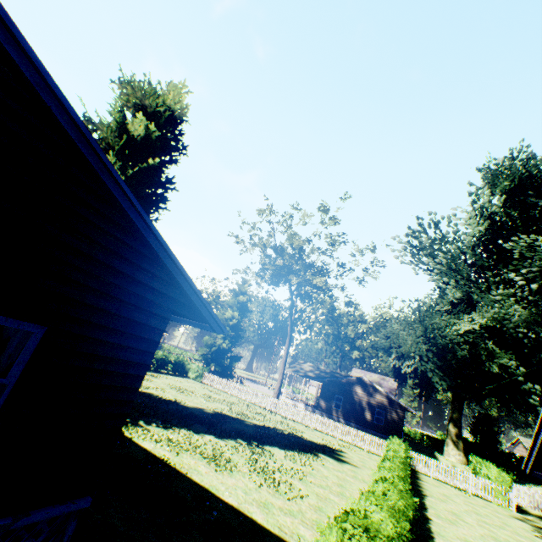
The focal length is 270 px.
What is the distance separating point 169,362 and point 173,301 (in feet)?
99.2

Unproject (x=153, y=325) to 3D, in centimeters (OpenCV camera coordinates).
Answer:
(-236, 110, 545)

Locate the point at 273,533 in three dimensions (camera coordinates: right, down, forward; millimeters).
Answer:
(81, 7167, 7410)

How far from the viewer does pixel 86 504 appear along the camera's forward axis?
179 inches

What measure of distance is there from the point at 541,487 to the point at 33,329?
40.9 m

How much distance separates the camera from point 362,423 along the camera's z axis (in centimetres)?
3269

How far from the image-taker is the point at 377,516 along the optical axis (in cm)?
598

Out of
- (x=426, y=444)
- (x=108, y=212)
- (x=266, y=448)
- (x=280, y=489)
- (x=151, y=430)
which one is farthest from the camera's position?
(x=426, y=444)

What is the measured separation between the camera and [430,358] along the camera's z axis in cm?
3644

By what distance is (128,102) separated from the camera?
17578 millimetres

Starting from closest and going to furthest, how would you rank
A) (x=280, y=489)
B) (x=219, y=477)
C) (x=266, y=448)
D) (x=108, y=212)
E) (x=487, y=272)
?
(x=108, y=212)
(x=219, y=477)
(x=280, y=489)
(x=487, y=272)
(x=266, y=448)

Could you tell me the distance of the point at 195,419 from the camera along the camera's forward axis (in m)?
15.8

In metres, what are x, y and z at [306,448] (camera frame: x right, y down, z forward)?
(2.39, 11.79, 18.02)

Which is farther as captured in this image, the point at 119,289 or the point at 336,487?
the point at 336,487

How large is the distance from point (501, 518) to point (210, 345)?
108 ft

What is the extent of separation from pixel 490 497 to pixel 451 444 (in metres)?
18.2

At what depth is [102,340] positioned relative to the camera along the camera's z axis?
459 cm

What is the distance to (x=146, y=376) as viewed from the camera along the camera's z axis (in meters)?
25.4

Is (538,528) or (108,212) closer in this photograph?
(108,212)

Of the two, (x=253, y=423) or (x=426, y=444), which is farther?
(x=426, y=444)

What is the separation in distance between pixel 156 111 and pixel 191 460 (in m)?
19.2

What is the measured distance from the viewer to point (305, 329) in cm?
3534

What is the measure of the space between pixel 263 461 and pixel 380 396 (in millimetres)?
25499
